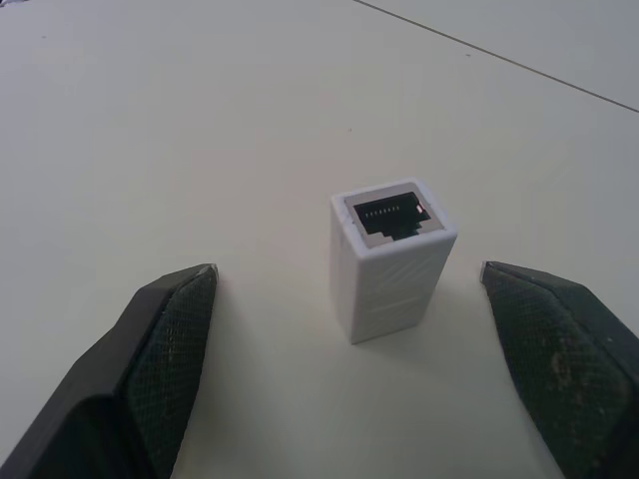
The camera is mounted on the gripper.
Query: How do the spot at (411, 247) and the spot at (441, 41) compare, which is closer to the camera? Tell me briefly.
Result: I'd say the spot at (411, 247).
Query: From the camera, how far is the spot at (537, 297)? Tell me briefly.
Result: 7.6 centimeters, roughly.
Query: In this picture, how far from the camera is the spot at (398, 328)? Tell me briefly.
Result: 9.6 centimeters, roughly.
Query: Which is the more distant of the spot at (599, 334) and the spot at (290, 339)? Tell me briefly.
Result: That would be the spot at (290, 339).
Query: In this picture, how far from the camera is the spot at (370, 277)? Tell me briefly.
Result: It's about 8.1 centimeters away.
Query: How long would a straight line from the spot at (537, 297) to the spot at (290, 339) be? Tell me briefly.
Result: Somewhere around 5.5 centimeters.
